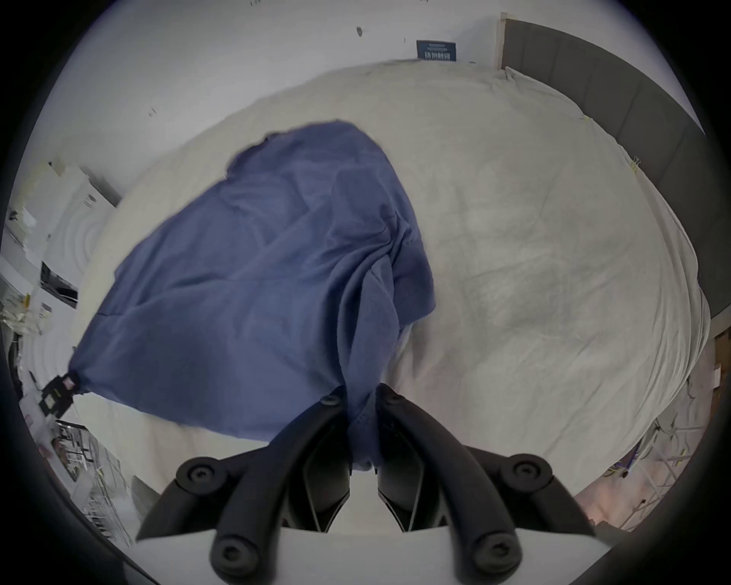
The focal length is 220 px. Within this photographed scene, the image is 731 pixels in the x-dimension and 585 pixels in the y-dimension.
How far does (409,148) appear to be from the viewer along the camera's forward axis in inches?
9.43

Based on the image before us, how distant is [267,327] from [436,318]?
14.2cm

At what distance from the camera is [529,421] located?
4.74 inches

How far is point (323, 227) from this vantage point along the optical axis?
19.2 centimetres

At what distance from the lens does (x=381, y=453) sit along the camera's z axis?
8.2cm

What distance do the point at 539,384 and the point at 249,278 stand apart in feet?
0.921

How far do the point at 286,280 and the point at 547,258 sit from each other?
25.5 centimetres

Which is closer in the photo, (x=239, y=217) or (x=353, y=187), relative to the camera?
(x=353, y=187)

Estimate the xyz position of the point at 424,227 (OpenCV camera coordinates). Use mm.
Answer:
(55, -61, 193)

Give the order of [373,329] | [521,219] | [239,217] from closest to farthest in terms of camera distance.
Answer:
[373,329] → [521,219] → [239,217]

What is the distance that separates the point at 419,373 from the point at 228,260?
0.223 meters

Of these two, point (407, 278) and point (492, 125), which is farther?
point (492, 125)

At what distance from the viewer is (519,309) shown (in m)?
0.154

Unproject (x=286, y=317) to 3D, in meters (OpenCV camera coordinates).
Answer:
(-0.067, 0.021, 0.174)

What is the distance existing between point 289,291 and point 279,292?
0.037 feet

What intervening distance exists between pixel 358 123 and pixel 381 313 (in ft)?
1.088

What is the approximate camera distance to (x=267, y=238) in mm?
205

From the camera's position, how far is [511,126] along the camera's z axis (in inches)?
9.56

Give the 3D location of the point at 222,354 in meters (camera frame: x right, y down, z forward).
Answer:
(-0.139, 0.059, 0.176)

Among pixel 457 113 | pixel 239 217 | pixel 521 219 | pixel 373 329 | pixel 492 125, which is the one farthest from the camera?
pixel 457 113

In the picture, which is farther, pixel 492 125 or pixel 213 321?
pixel 492 125

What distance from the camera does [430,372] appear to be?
0.492 feet

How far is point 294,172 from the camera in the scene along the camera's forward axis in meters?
0.227
